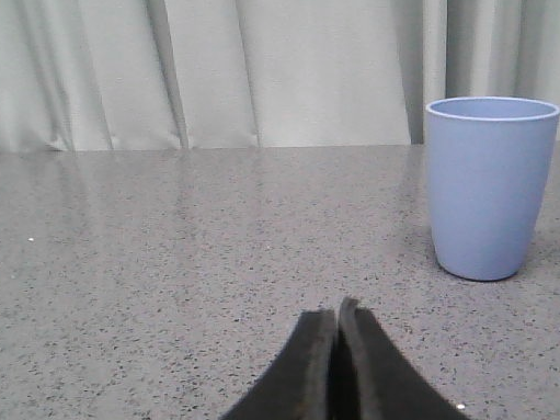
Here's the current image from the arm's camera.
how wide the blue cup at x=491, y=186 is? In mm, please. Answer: Around 68mm, I'd say.
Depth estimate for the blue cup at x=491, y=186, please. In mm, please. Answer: 306mm, roughly.
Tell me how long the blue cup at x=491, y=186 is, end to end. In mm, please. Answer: It measures roughly 121mm.
